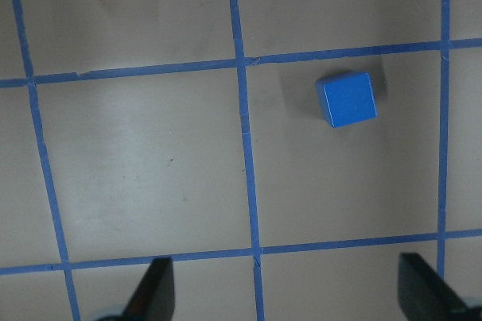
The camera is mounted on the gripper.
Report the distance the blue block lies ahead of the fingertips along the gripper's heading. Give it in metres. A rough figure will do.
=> 0.23
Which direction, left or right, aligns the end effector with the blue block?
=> right
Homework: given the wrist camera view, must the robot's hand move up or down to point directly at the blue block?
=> up
